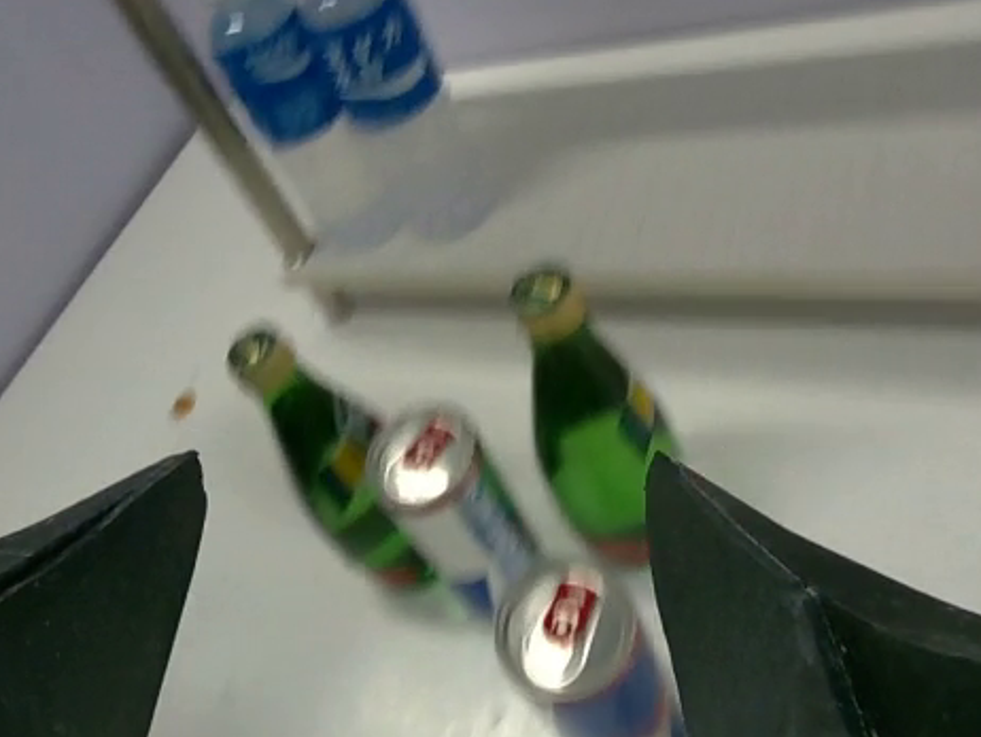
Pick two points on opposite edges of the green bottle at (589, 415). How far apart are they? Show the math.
Real size ≈ 5.3 cm
Edge pixels: (536, 439), (647, 390)
Apparent size = sqrt((647 - 536)^2 + (439 - 390)^2) = 121 px
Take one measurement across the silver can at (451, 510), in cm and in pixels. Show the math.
Real size ≈ 4.7 cm
Edge pixels: (412, 537), (500, 478)
Apparent size = sqrt((500 - 412)^2 + (537 - 478)^2) = 106 px
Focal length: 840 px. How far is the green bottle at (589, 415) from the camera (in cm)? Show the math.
Depth = focal length * real size / apparent size = 840 * 5.3 / 121 = 36.8 cm
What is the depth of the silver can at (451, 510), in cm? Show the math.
Depth = focal length * real size / apparent size = 840 * 4.7 / 106 = 37.2 cm
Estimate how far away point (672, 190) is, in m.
0.511
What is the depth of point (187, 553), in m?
0.143
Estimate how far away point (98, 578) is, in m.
0.108
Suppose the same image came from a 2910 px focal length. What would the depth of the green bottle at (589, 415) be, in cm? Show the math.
Depth = focal length * real size / apparent size = 2910 * 5.3 / 121 = 127.5 cm
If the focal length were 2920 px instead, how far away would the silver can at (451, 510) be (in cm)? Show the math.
Depth = focal length * real size / apparent size = 2920 * 4.7 / 106 = 129.5 cm
